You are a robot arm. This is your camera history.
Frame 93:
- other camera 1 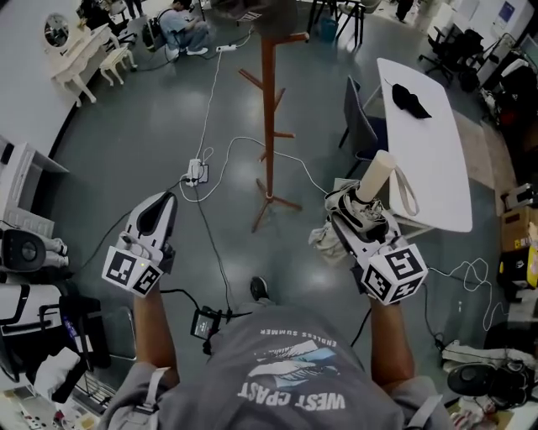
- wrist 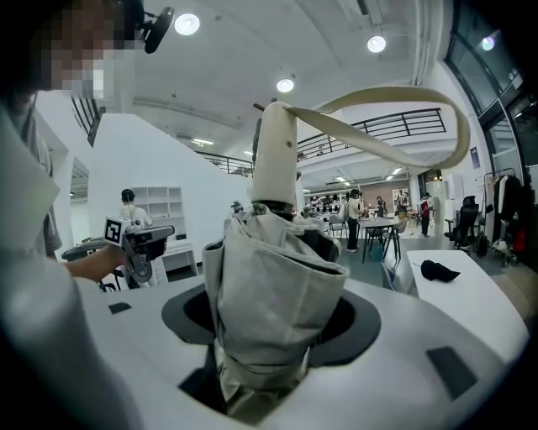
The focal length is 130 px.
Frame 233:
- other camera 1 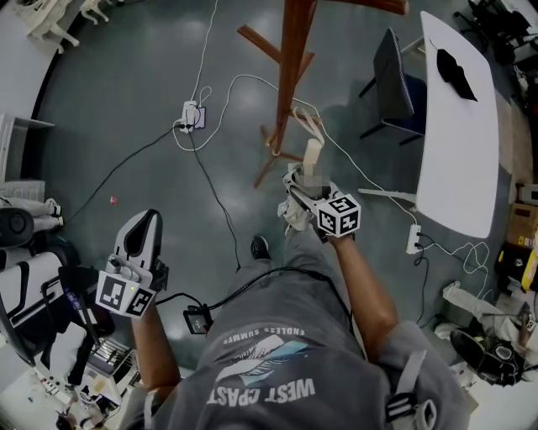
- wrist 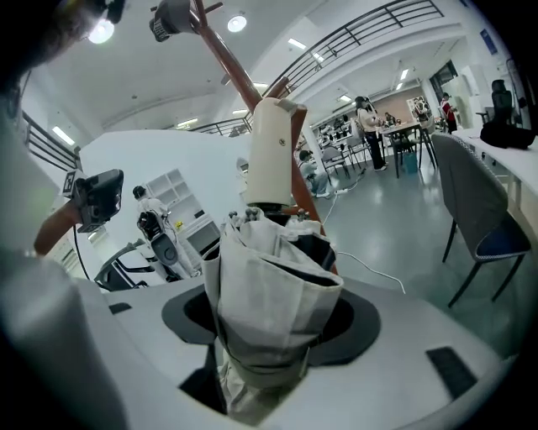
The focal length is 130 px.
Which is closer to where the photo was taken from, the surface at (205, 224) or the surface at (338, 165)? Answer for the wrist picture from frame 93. The surface at (205, 224)
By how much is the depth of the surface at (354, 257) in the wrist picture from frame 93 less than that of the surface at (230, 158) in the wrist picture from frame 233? 65 cm
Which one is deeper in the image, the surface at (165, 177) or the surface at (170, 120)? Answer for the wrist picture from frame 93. The surface at (170, 120)
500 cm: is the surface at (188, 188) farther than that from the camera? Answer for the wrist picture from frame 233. No
